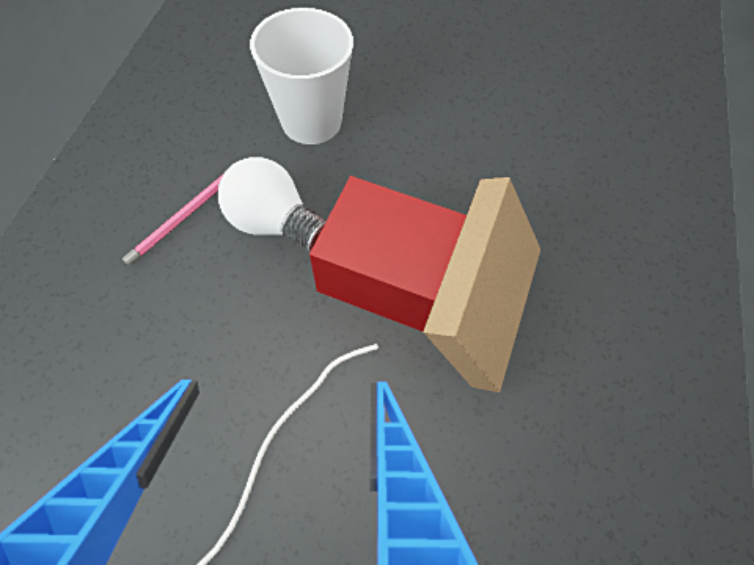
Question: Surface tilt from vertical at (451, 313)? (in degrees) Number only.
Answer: 57

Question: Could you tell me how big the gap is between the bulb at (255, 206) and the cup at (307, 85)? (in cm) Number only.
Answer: 5

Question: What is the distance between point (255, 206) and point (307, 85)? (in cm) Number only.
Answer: 10

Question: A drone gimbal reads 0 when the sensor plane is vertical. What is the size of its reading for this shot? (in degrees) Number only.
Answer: 65

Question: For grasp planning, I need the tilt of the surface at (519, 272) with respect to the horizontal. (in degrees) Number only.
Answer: 57

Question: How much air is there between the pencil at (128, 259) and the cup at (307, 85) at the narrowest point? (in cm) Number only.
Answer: 5

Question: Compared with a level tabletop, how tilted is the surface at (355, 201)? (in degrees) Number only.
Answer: 0

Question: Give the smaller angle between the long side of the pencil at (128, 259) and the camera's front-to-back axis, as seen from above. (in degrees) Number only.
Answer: 35

